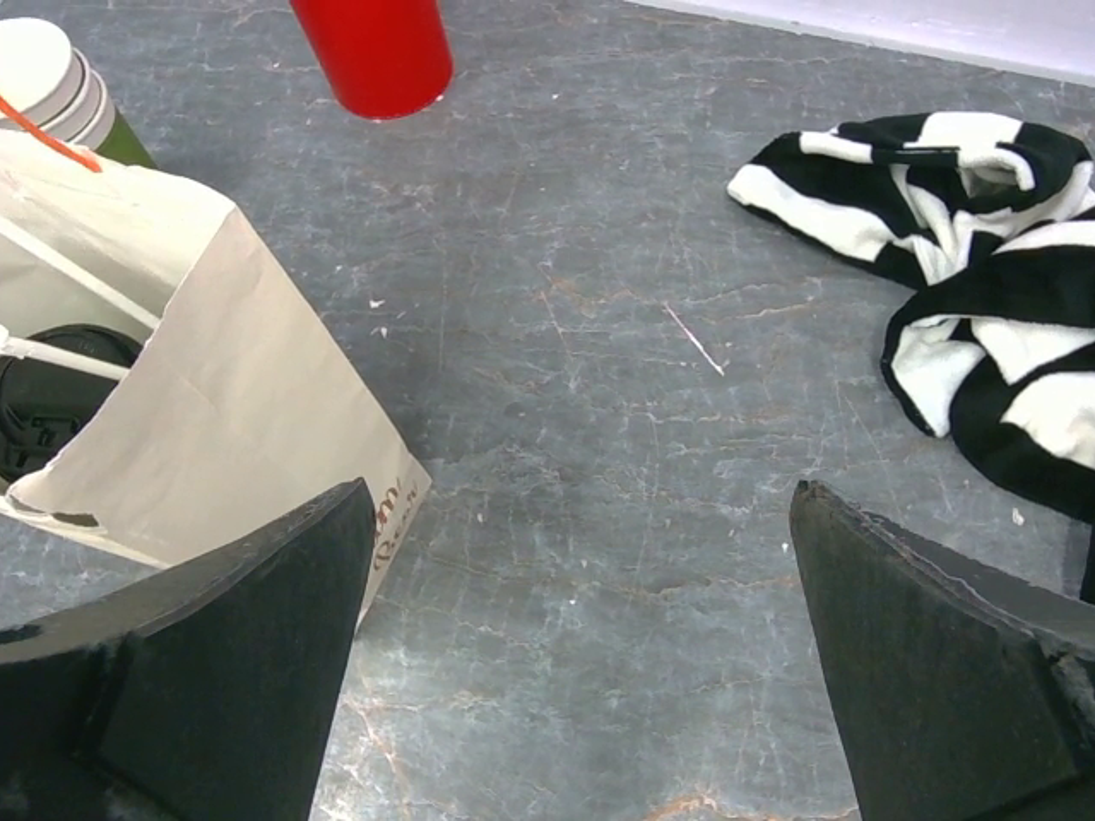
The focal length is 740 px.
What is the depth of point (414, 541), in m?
0.47
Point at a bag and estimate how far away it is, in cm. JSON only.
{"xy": [242, 423], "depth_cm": 27.7}
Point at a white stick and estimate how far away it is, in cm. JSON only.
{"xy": [91, 363], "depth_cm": 33.6}
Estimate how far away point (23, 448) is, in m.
0.35
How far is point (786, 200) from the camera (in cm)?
53.3
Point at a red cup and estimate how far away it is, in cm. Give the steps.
Location: (377, 38)
Edges: (319, 59), (450, 59)
Size in the image = 450 - 319 = 131 px
Actual size ≈ 10.2 cm
Depth = focal length × actual size / size in the image = 740 × 10.2 / 131 = 57.6 cm
